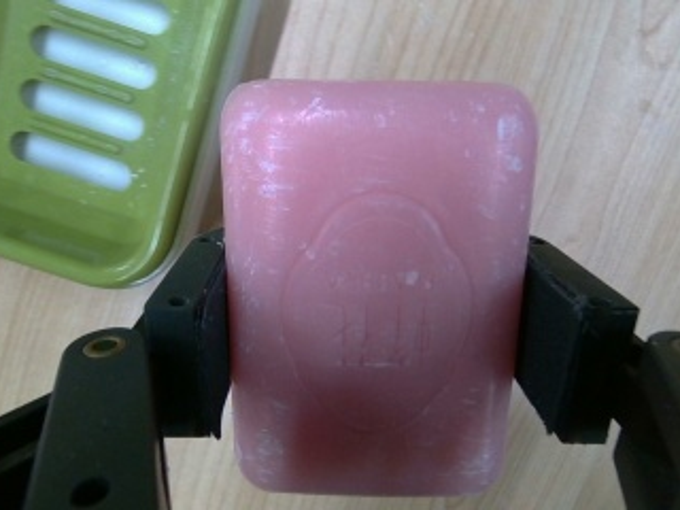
Compute the norm of the vector from the green soap dish at (x=49, y=117) to the surface at (x=330, y=213). No need to be exact.
5 inches

Estimate the camera's range to the surface at (x=651, y=94). No need to be exact.
6 inches

How far does the green soap dish at (x=49, y=117) lie from the point of view of this shot? No need to be exact.
6 inches

From this vantage point, how far off is the surface at (x=640, y=247)? No need to be exact.
7 inches

For this image, is the pink soap bar at (x=377, y=287) less than 1.3 inches away from the camera? Reply YES or NO.
NO

Check: the surface at (x=330, y=213) nearer than 1.8 inches to camera? Reply YES or NO.
NO

Could you estimate how far the surface at (x=678, y=185) is from the camera? No need to be exact.
6 inches

